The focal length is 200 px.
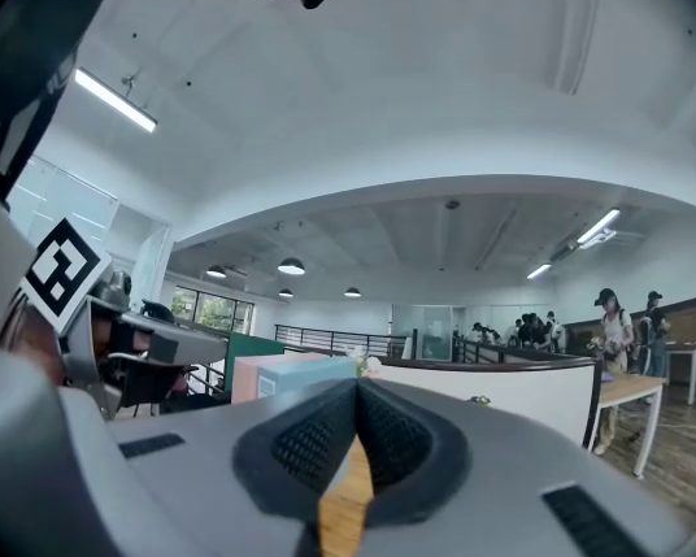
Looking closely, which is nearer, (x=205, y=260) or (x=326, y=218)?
(x=326, y=218)

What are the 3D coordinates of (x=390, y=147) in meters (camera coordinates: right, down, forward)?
(0.333, -1.071, 1.400)

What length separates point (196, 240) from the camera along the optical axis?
2569 millimetres

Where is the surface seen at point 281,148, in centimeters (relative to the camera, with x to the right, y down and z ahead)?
(-82.3, -156.9, 207.0)

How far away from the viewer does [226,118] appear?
2.06 m

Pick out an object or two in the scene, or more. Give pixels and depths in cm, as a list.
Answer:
- pink box (248, 370): 28.8 cm

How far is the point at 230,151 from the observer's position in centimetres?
256.7

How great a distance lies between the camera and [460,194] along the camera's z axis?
123.3 centimetres

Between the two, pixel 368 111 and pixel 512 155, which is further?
pixel 368 111

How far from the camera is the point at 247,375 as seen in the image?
0.29m

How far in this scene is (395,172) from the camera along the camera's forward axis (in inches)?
51.10

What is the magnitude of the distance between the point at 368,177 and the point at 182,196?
3.32m

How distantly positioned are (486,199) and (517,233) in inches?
55.59

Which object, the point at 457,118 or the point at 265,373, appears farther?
the point at 457,118

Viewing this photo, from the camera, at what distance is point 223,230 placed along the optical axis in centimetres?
223.2

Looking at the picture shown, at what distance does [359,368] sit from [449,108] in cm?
214.8

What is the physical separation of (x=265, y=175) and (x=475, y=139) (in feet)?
6.91

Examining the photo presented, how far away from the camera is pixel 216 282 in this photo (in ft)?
17.49
